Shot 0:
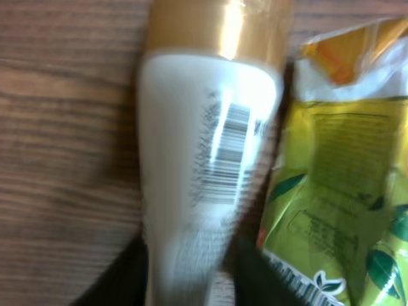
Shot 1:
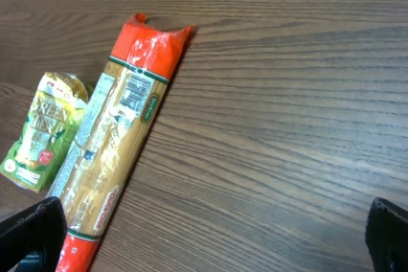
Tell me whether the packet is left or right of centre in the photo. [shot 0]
right
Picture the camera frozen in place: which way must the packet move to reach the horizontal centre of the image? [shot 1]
right
